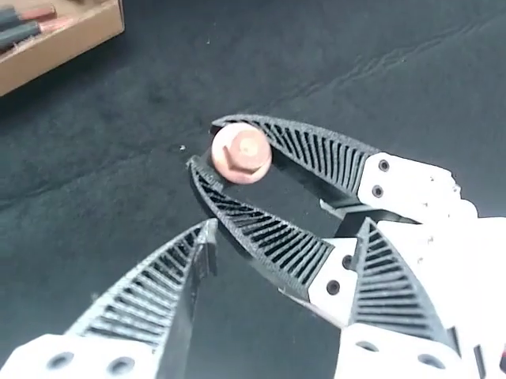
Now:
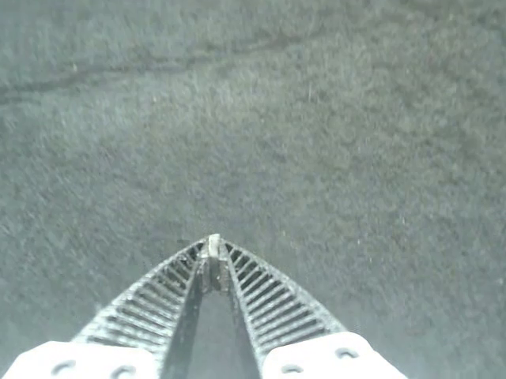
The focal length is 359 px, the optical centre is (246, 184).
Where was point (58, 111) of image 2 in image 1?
out of view
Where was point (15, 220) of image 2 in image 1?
out of view
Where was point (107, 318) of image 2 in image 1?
on the gripper
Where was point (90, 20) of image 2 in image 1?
out of view
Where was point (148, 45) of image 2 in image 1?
out of view
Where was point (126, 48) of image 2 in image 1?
out of view
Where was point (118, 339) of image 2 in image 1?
on the gripper
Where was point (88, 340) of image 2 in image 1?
on the gripper
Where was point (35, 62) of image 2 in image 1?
out of view
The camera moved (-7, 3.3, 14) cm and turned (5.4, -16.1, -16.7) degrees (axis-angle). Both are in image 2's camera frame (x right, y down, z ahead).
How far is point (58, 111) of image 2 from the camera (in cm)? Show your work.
Match in image 1: out of view, so can't triangulate
Estimated depth ≈ 15.7 cm
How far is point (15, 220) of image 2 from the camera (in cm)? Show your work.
Match in image 1: out of view, so can't triangulate
Estimated depth ≈ 14.8 cm
